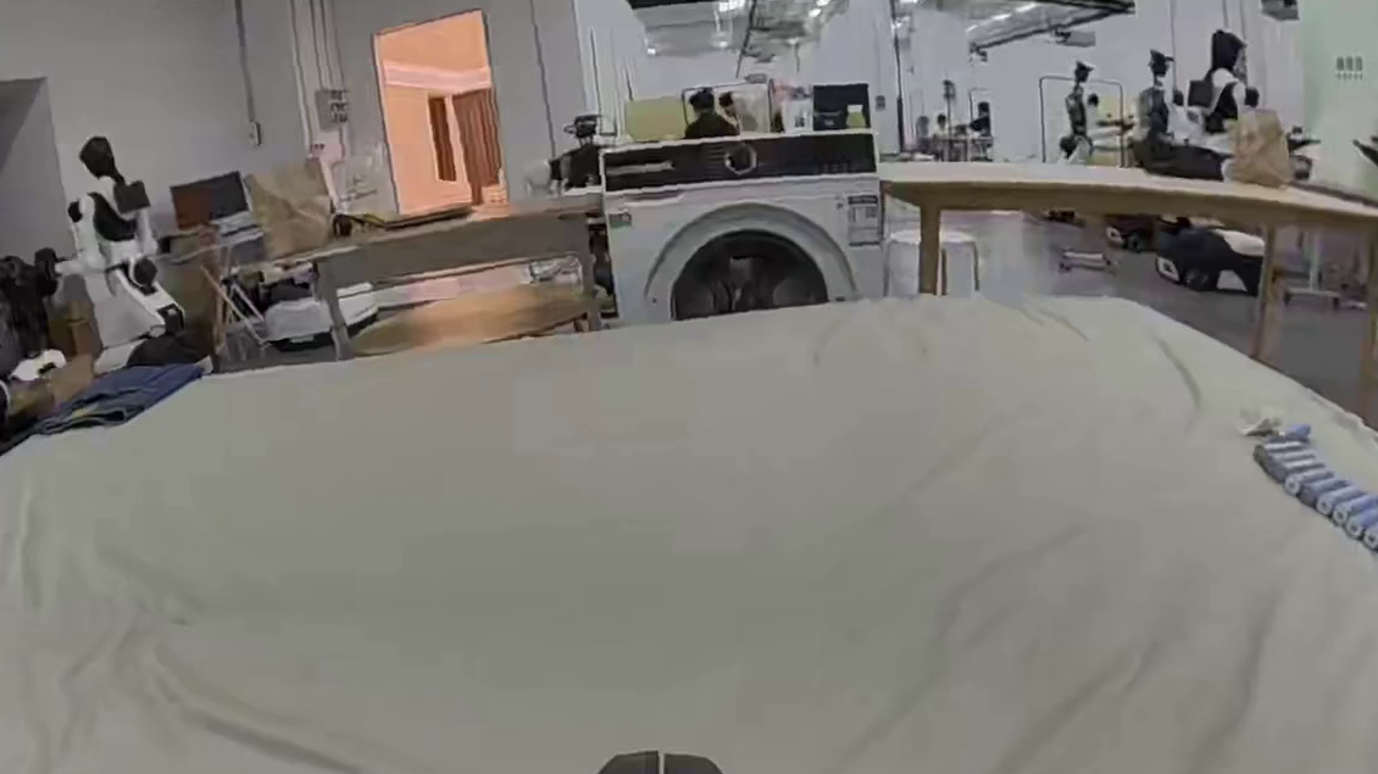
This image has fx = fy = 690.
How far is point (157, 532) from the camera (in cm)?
57.3
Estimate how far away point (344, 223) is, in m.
1.752
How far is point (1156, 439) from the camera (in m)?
0.528
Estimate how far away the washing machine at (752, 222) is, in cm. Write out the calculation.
Physical size ~ 57.9 cm
Endpoints: (608, 236), (880, 211)
Size in the image = sqrt((880 - 608)**2 + (236 - 211)**2) = 273 px
Distance from the camera = focal length * physical size / size in the image = 690 * 57.9 / 273 = 146.3 cm
